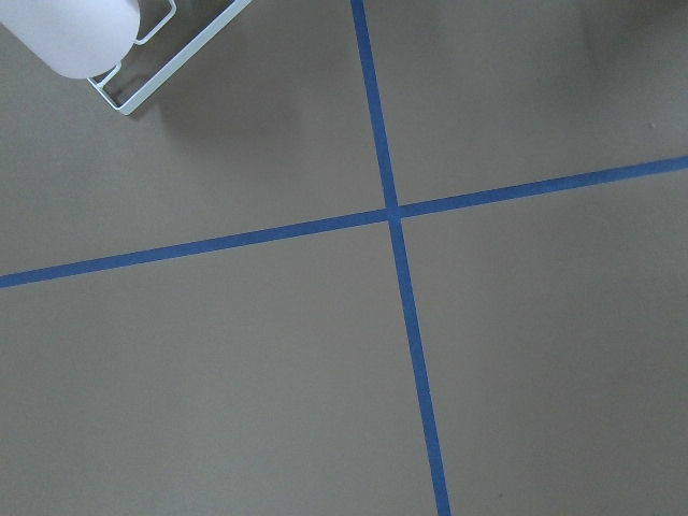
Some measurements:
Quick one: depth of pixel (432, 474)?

around 15.3 inches

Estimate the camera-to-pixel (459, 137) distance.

around 15.5 inches

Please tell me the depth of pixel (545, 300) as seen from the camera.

around 15.2 inches

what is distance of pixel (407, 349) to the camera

around 15.4 inches

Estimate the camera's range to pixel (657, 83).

around 15.0 inches

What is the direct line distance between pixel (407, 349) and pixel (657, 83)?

around 11.1 inches

